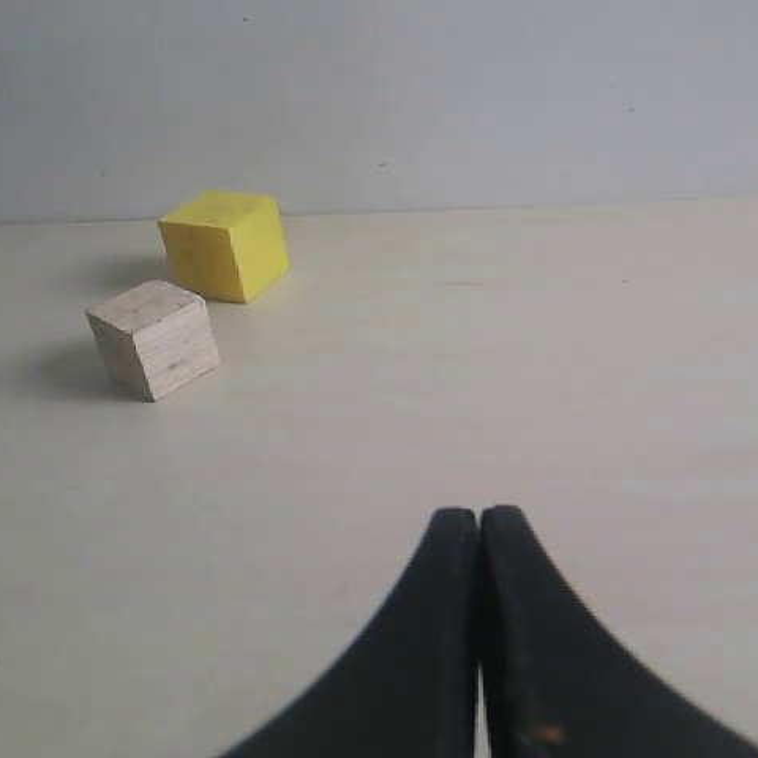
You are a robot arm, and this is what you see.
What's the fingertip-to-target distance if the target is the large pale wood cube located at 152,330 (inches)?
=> ~15.2 inches
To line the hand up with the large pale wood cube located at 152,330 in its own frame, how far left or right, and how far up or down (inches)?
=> left by 7.1 inches, then down by 3.0 inches
